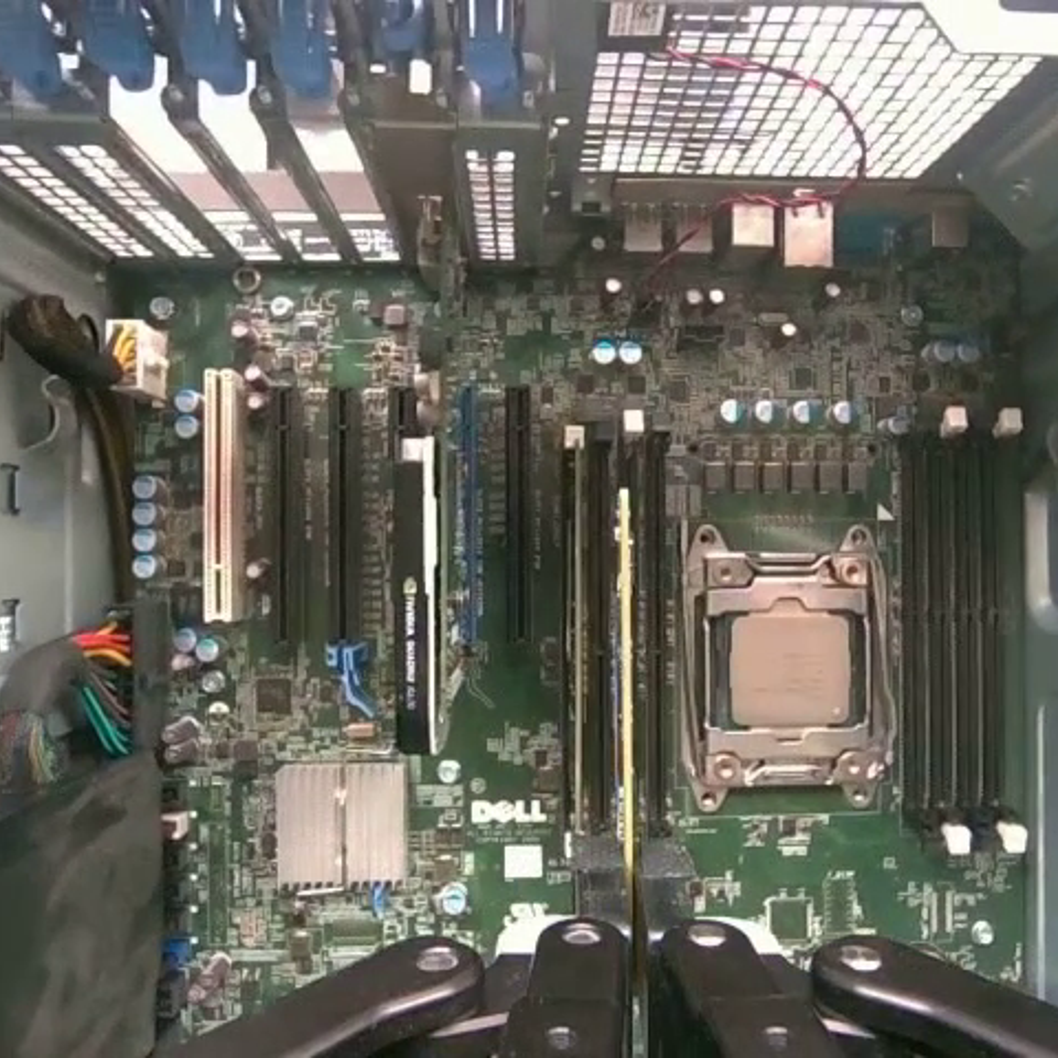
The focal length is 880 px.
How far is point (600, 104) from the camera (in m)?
0.234
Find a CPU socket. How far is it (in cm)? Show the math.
Pixel: (787, 699)
Opposite edges: (787, 554), (787, 785)
Span in pixels = 785 - 554 = 231 px
Real span: about 8.3 cm
Depth = focal length * real span / span in pixels = 880 * 8.3 / 231 = 31.6 cm
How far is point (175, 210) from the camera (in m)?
0.257
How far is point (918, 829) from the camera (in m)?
0.316
